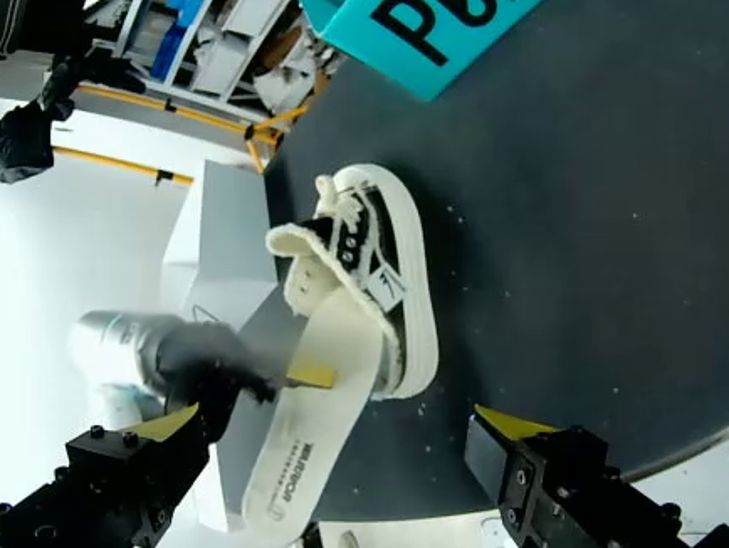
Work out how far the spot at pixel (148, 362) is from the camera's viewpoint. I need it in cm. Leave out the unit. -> 31.8
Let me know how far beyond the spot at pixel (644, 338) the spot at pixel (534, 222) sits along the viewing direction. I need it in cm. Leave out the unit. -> 8.2
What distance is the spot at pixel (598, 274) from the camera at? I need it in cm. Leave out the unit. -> 21.5
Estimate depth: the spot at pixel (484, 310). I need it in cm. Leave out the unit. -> 28.7
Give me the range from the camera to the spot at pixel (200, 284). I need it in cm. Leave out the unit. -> 53.1
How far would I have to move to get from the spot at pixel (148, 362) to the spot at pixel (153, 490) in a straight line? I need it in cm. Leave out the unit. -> 30.9
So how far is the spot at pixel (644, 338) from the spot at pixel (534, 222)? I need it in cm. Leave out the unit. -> 12.7
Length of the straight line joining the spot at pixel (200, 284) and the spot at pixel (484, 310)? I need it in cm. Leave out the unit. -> 43.9
